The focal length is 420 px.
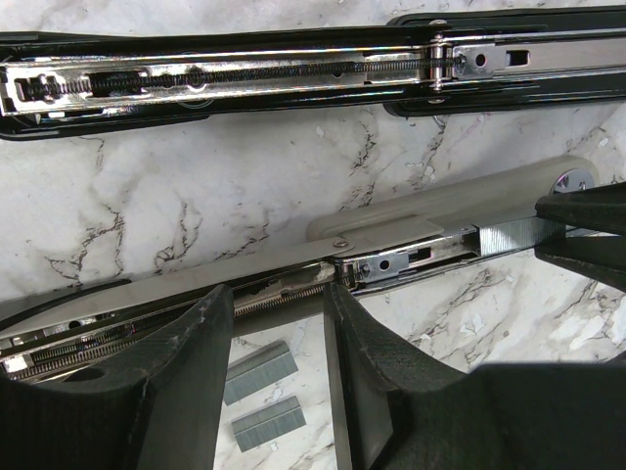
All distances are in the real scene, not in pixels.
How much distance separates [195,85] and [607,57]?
0.512ft

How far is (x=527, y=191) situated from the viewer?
0.20 meters

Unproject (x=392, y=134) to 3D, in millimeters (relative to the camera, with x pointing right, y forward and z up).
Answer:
(33, 178, 42)

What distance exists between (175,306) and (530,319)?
0.20 meters

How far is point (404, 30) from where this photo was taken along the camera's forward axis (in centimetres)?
14.1

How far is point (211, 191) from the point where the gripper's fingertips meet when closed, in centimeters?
4.8

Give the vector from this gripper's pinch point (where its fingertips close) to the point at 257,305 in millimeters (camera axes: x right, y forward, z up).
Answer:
(-8, 3, -5)

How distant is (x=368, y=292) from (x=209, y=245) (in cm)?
6.5

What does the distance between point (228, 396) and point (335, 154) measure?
0.11 m

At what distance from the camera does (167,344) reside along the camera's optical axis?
8.9cm

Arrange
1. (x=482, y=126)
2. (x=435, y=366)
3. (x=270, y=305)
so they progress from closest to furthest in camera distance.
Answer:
(x=435, y=366)
(x=270, y=305)
(x=482, y=126)

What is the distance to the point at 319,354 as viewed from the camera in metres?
0.20

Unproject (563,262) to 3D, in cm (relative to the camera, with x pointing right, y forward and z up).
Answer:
(9.4, 16.0, -1.0)

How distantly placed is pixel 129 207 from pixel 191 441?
0.10 meters

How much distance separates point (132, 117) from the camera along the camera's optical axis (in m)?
0.12

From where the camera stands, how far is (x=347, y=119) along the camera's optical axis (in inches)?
6.68

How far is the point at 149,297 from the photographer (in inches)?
5.52

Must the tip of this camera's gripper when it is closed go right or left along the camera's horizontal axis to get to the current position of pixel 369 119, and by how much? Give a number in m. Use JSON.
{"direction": "right", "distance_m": 0.034}

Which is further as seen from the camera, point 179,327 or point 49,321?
point 49,321

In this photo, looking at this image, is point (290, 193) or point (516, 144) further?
point (516, 144)

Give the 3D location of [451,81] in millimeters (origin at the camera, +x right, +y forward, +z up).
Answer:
(48, 148, 53)

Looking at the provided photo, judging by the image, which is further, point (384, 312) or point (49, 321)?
point (384, 312)

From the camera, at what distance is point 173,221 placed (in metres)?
0.16

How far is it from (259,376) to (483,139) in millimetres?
146

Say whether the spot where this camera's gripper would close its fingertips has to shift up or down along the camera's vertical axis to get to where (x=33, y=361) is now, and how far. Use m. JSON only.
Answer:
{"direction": "down", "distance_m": 0.019}

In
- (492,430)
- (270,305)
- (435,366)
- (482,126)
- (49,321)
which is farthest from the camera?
(482,126)

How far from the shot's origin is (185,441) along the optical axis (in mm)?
81
